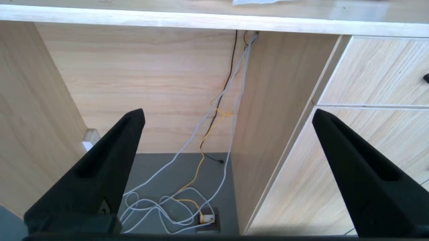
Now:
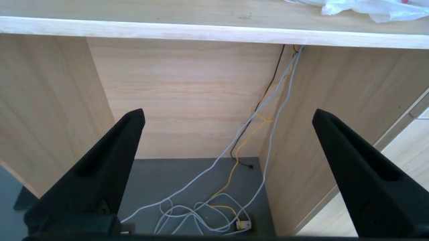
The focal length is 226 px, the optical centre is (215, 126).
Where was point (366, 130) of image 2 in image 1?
[288, 119]
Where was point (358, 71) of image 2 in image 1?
[285, 62]
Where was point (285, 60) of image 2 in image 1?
[238, 54]
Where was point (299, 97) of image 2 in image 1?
[252, 90]
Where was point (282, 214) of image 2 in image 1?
[242, 209]
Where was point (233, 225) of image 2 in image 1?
[197, 219]
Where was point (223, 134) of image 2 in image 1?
[191, 129]
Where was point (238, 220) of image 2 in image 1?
[201, 214]
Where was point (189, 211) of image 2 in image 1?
[153, 205]
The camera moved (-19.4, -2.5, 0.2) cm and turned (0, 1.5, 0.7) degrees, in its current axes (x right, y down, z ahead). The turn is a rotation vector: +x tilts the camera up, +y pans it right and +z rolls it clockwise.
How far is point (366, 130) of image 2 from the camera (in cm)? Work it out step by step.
Match in image 1: (288, 119)
Lens distortion: small
Without the rotation = (288, 119) rotated by (0, -1.5, -0.7) degrees = (281, 118)
Shift in x = 281 − 366 = -85 px
Pixels from centre = 281 − 215 = 66 px
Depth = (focal length × move right − pixels from centre × move ahead) ÷ shift = (226 × (-19.4) − 66 × 0.2) ÷ (-85) = (-4384.4 − 13.2) ÷ (-85) = -4397.6 ÷ (-85) = 51.7 cm
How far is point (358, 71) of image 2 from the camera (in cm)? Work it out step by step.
Match in image 1: (285, 62)
Lens distortion: small
Without the rotation = (285, 62) rotated by (0, -1.5, -0.7) degrees = (278, 62)
Shift in x = 278 − 358 = -80 px
Pixels from centre = 278 − 215 = 63 px
Depth = (focal length × move right − pixels from centre × move ahead) ÷ shift = (226 × (-19.4) − 63 × 0.2) ÷ (-80) = (-4384.4 − 12.6) ÷ (-80) = -4397 ÷ (-80) = 55.0 cm
